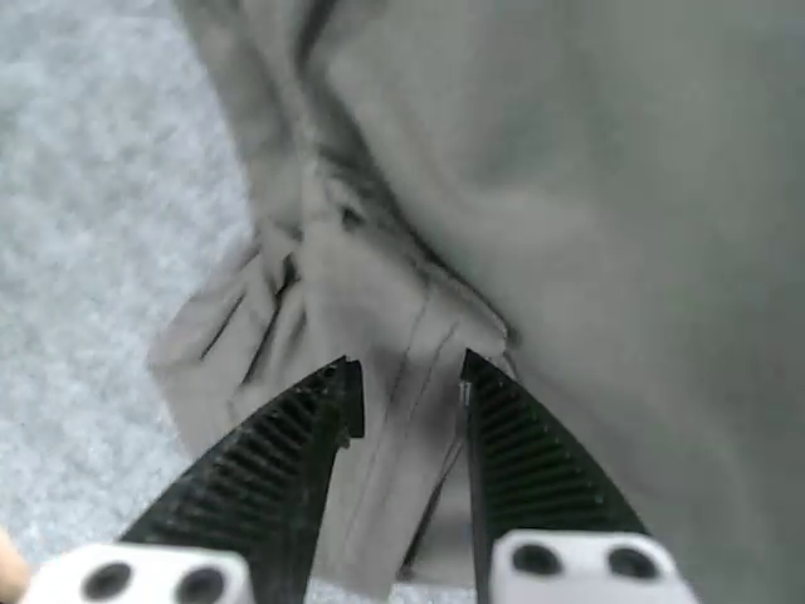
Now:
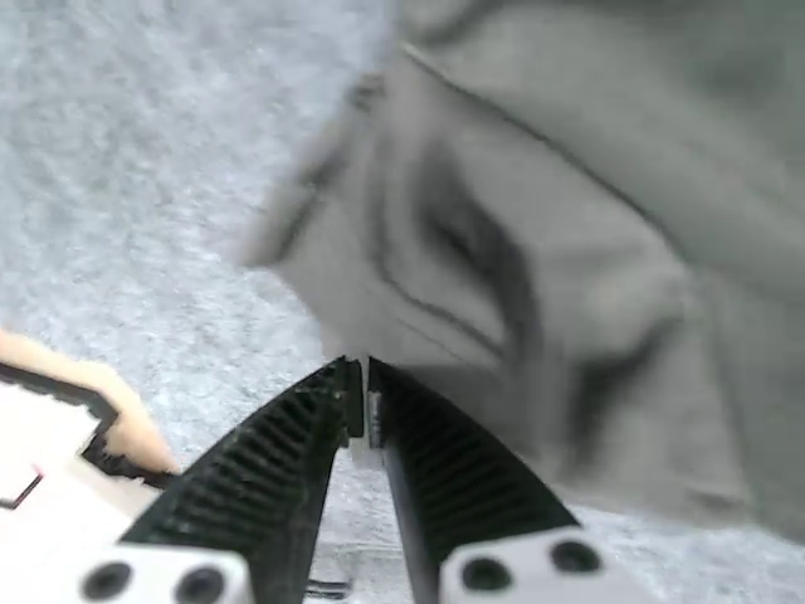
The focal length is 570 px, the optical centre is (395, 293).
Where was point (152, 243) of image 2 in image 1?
[20, 379]
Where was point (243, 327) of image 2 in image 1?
[113, 451]
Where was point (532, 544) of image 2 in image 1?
on the gripper
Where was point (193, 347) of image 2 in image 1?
[63, 475]
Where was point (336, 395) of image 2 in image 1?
on the gripper
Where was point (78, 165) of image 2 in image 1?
out of view
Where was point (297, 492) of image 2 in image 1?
on the gripper
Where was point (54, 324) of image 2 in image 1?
out of view
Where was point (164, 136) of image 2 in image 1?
[30, 285]
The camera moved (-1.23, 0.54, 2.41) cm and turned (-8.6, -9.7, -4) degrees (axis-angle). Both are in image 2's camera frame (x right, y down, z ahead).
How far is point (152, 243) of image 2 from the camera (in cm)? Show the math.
In image 1: (20, 379)
Lens distortion: small
Corrected for the turn = (20, 379) rotated by (8.6, 9.7, 4) degrees = (146, 268)
Disparity in y = 268 - 243 = 25 px
Pixels from centre = 268 - 293 = -25 px
Depth = (focal length × move down - pixels from centre × move ahead) / disparity = (570 × 0.54 - (-25) × 2.41) / 25 = (307.8 - (-60.25)) / 25 = 368.05 / 25 = 14.7 cm
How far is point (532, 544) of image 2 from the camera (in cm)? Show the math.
In image 1: it moves with the camera, so can't triangulate
Estimated depth ≈ 7.8 cm
